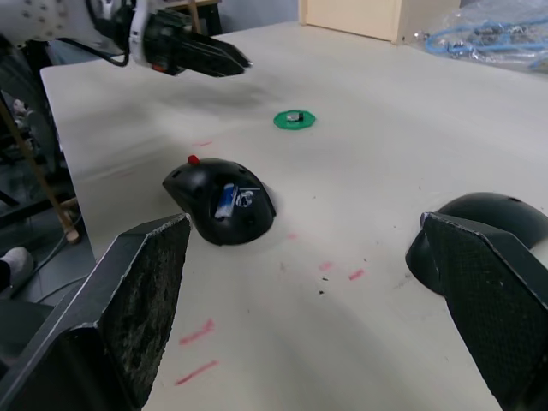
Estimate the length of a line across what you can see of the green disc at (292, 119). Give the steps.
Real span ≈ 4.5 cm
Edges: (274, 119), (314, 119)
Span in pixels = 314 − 274 = 40 px
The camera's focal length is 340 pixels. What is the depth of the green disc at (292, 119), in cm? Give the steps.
Distance from the camera = focal length × real span / span in pixels = 340 × 4.5 / 40 = 38.2 cm
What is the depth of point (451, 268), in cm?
8.6
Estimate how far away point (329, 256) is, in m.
0.218
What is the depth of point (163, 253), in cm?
8.1
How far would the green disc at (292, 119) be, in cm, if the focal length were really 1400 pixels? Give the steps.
Distance from the camera = focal length × real span / span in pixels = 1400 × 4.5 / 40 = 157.5 cm
